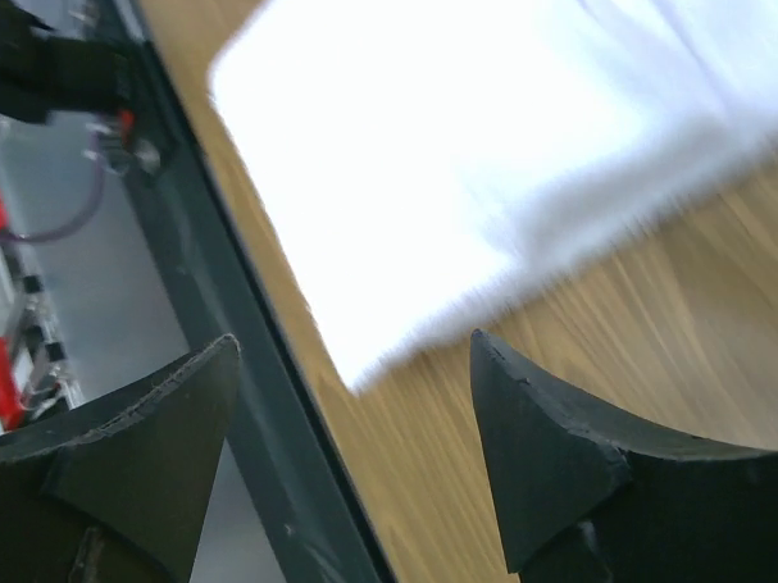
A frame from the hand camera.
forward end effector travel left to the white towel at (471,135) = 10.9 centimeters
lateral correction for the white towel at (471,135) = Right
